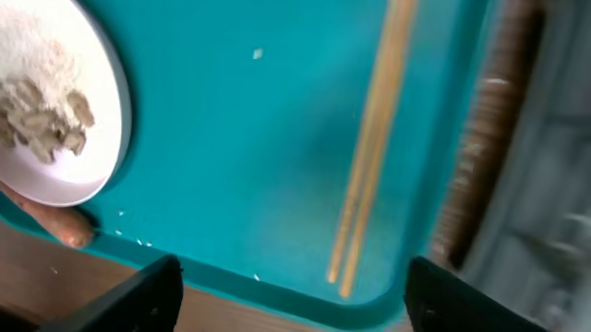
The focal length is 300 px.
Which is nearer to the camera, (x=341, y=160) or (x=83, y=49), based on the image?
(x=341, y=160)

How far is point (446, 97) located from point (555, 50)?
0.050 metres

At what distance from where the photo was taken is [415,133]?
182 millimetres

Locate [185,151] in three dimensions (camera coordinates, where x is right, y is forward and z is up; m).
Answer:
(-0.084, 0.233, 0.010)

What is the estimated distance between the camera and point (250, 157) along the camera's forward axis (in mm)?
219

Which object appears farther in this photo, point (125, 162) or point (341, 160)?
point (125, 162)

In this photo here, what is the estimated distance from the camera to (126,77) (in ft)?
0.755

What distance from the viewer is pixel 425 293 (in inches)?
3.25

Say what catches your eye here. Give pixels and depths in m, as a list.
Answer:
- chopsticks (350, 269): 0.220 m

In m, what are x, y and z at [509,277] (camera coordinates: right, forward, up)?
(0.116, 0.159, -0.061)

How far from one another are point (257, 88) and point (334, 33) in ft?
0.201

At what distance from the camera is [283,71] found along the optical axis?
19.6cm

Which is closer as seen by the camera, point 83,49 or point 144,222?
point 83,49

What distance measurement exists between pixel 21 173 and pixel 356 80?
311mm

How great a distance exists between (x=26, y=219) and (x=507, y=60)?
42.7 cm

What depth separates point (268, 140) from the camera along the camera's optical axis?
0.211 m

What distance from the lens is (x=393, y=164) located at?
0.627 feet

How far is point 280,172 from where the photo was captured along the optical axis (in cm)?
21.5
